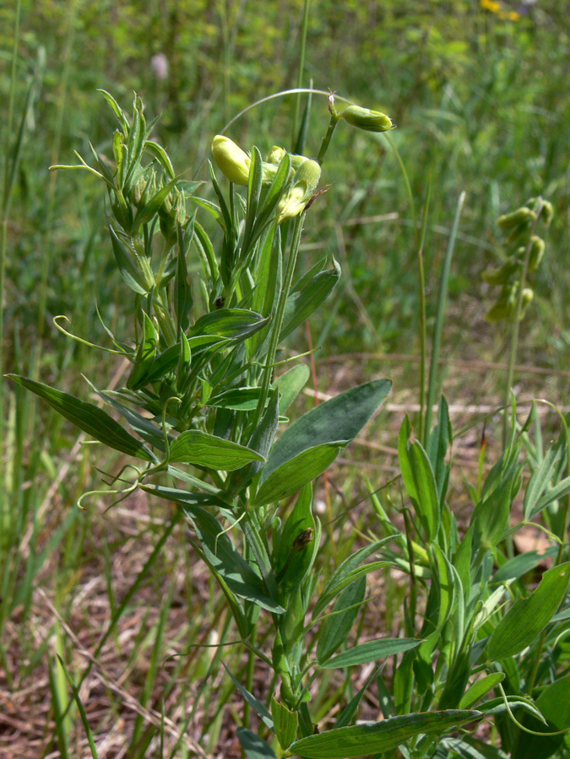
### Which is the more distant of the flower cluster near 518,259 and the green stem near 442,314?
(A) the green stem (B) the flower cluster
(B) the flower cluster

### Give me the range from the camera to the spot at pixel 521,261.
(A) 442 mm (B) 68 mm (C) 127 mm (D) 236 mm
(A) 442 mm

### What's the depth to the green leaf near 87,418?
(A) 159 mm (B) 295 mm
(B) 295 mm

### Which one is more in the foreground, the spot at pixel 496,530 or the spot at pixel 306,188?
(A) the spot at pixel 306,188 (B) the spot at pixel 496,530
(A) the spot at pixel 306,188

### What's the spatial distance between the flower cluster near 518,259 and the green leaf near 87,418?
(A) 445 mm (B) 232 mm
(B) 232 mm

### How distant is the spot at pixel 246,291 from the green stem near 442,314?
(A) 106 mm (B) 157 mm
(A) 106 mm

### Camera-to-spot at pixel 246,291 range?
(A) 312 mm (B) 3134 mm (C) 1453 mm (D) 674 mm
(A) 312 mm

### How long would a straight line from the spot at pixel 496,530 to the spot at pixel 521,261 be?
(A) 80 mm (B) 143 mm
(B) 143 mm

